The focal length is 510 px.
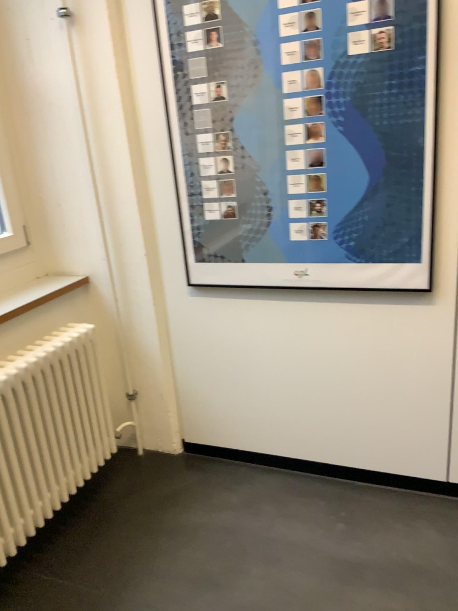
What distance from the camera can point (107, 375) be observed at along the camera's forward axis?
7.53ft

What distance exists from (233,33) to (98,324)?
129 centimetres

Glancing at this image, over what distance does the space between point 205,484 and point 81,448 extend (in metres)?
0.55

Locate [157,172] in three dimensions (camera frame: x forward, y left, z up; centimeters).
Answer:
(198, 27, 49)

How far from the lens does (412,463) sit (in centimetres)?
198

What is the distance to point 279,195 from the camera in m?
1.81

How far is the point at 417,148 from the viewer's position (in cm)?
160

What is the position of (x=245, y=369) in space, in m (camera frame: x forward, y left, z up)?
(2.12, -0.07, -0.30)

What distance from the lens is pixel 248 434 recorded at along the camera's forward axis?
2.23 meters

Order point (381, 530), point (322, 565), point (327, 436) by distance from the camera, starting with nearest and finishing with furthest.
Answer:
point (322, 565) → point (381, 530) → point (327, 436)

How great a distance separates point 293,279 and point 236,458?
2.99 feet

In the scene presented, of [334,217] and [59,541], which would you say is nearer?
[334,217]

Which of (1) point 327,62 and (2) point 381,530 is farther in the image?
(2) point 381,530

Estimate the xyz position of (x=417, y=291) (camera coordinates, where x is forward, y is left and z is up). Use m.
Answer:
(1.75, -0.65, 0.03)

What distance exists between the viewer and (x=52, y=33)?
6.37 feet

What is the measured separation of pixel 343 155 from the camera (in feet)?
5.53

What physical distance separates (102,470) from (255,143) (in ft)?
5.09

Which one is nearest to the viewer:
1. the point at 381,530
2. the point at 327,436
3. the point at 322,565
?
the point at 322,565

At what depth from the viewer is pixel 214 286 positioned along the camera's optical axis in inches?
80.2

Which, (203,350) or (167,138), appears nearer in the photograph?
(167,138)

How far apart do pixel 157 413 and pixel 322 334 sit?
887 millimetres

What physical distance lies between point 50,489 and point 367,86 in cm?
176

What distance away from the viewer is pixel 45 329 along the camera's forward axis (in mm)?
1994
